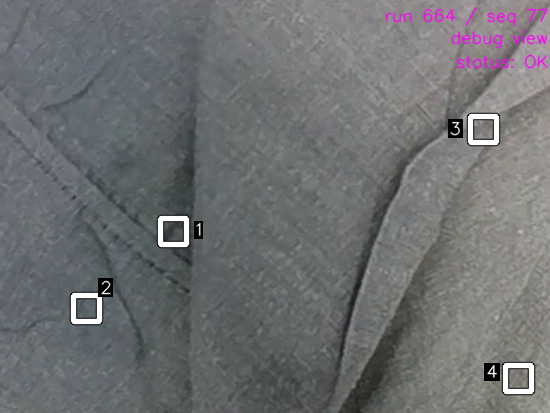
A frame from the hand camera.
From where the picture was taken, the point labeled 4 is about 0.121 metres away.
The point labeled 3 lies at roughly 0.111 metres from the camera.
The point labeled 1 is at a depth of 0.118 metres.
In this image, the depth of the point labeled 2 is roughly 0.120 metres.
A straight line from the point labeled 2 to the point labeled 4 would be 0.106 metres long.
